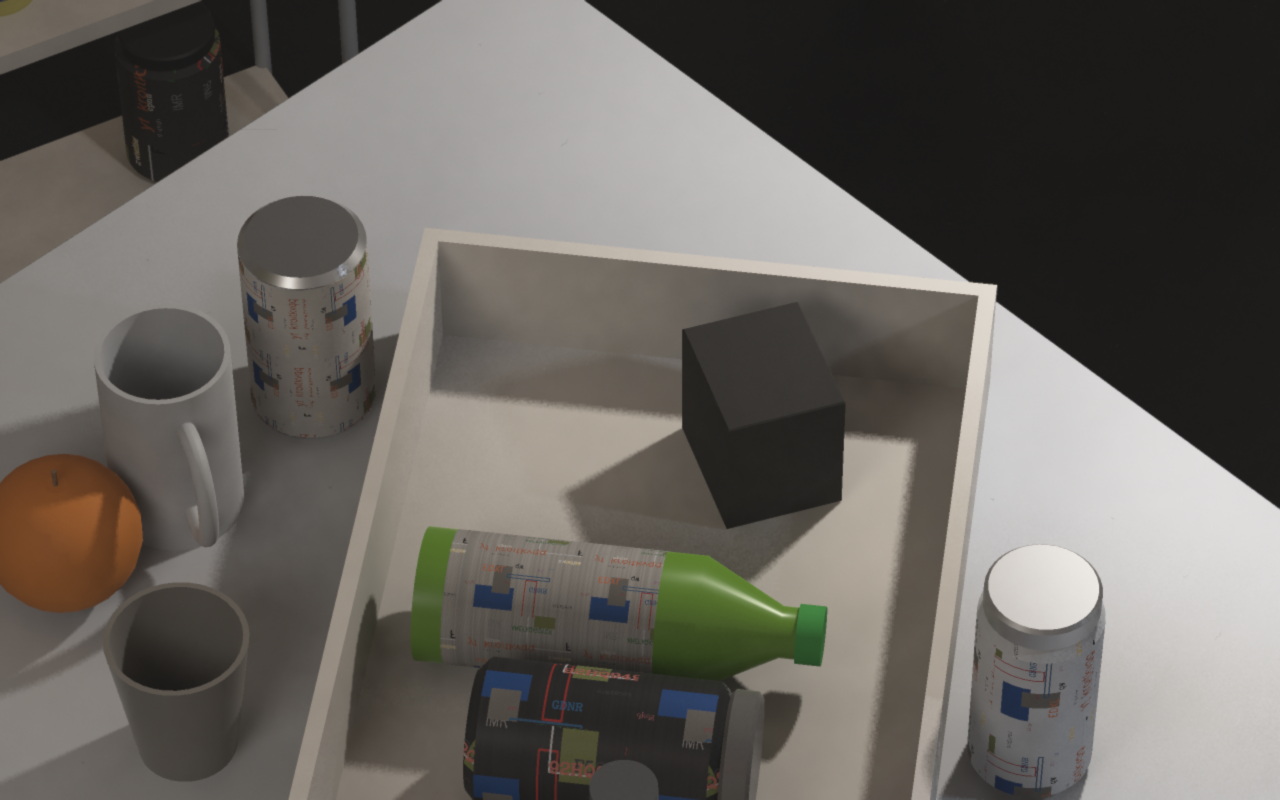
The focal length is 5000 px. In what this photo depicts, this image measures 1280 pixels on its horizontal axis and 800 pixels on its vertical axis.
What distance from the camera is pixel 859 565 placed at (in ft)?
8.367

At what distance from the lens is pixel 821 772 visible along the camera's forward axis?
2461mm

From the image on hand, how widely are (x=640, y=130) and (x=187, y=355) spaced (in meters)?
0.342

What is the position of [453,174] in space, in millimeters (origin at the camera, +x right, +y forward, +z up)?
(-102, 2743, 124)

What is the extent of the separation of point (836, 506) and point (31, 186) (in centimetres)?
155.9

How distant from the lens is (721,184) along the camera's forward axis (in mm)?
2737

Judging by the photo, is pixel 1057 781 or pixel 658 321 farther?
pixel 658 321

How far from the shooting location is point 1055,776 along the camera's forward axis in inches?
95.95

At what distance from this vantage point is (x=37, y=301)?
8.793ft

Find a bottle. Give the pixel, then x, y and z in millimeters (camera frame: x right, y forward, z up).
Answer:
(598, 608), at (-20, 2452, -102)

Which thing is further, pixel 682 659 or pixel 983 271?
pixel 983 271

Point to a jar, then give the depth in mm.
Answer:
(601, 722), 2394 mm

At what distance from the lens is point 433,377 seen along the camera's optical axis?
263.8cm

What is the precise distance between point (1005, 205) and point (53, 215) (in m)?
0.761

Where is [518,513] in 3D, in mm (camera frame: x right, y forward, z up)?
(-63, 2574, -58)

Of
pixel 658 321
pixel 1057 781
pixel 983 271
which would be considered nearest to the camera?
pixel 1057 781

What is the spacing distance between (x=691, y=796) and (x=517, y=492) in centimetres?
25.5

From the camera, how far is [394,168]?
2.746m

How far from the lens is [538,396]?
2629mm
